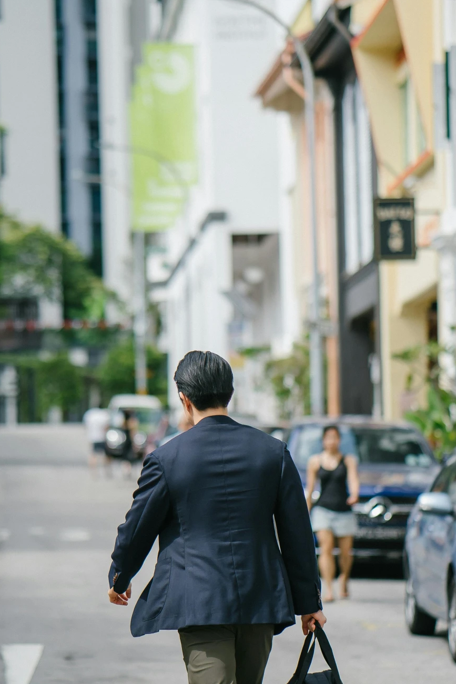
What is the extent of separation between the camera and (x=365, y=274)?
35316 mm

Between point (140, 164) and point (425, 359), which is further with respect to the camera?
point (140, 164)

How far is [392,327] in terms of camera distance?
32.5 meters

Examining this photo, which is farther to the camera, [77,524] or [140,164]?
[140,164]

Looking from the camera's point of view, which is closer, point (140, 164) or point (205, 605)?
point (205, 605)

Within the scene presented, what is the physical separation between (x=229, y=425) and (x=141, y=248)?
6534cm

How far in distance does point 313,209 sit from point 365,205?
5767mm

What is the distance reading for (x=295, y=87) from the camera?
3890cm

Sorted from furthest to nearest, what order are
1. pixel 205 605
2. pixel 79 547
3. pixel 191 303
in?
1. pixel 191 303
2. pixel 79 547
3. pixel 205 605

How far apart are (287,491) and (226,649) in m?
0.58

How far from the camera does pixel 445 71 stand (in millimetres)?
24433

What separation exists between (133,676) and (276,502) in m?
5.39

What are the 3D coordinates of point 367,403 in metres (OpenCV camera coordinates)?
(3.09, 1.36, 38.41)

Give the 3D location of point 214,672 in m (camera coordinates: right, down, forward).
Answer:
(-0.04, 1.12, 5.89)

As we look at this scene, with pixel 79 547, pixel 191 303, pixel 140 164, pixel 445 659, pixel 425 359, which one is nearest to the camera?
pixel 445 659

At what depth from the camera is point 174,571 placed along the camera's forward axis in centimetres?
594

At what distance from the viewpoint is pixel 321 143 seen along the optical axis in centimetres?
4076

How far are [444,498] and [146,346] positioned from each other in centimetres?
6579

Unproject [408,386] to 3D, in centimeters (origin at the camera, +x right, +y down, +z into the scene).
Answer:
(267, 66, 2574)

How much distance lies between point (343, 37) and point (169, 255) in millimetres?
41301

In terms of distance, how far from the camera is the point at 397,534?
18.2 meters

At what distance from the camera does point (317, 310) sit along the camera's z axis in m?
29.3

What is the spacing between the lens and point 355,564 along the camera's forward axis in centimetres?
1917
